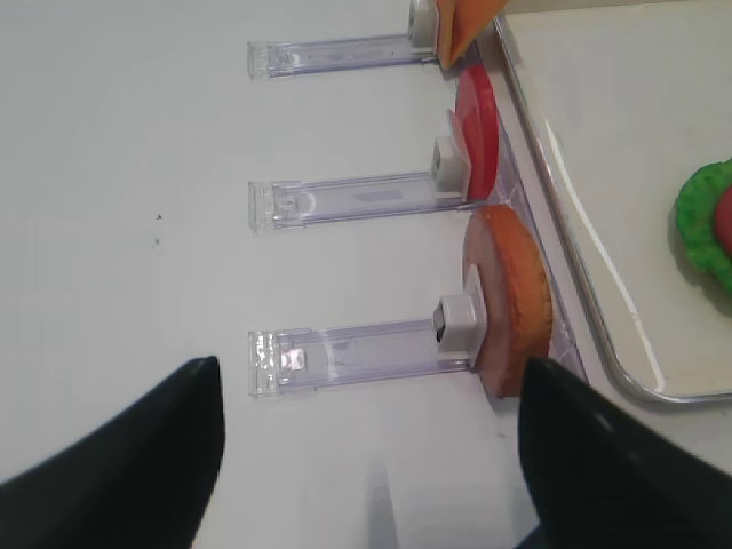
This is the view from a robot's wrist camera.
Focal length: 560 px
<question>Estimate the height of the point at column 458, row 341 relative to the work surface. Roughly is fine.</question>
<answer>It's 3 centimeters up.</answer>
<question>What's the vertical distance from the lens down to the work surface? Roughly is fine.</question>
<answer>It's 31 centimeters up.</answer>
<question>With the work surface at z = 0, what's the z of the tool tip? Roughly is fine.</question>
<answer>I'd estimate 19 centimeters.</answer>
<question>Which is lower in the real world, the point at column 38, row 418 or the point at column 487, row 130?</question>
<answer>The point at column 38, row 418 is lower.</answer>
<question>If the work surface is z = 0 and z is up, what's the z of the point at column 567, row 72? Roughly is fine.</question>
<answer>Its height is 0 centimeters.</answer>
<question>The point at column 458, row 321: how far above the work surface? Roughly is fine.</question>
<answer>Its height is 4 centimeters.</answer>
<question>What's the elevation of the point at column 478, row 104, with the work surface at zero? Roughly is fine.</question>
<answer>Its height is 8 centimeters.</answer>
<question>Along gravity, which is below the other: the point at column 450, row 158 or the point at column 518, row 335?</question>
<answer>The point at column 450, row 158 is lower.</answer>
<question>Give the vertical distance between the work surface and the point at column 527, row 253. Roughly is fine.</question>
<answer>It's 10 centimeters up.</answer>
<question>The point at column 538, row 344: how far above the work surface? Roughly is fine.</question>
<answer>Its height is 8 centimeters.</answer>
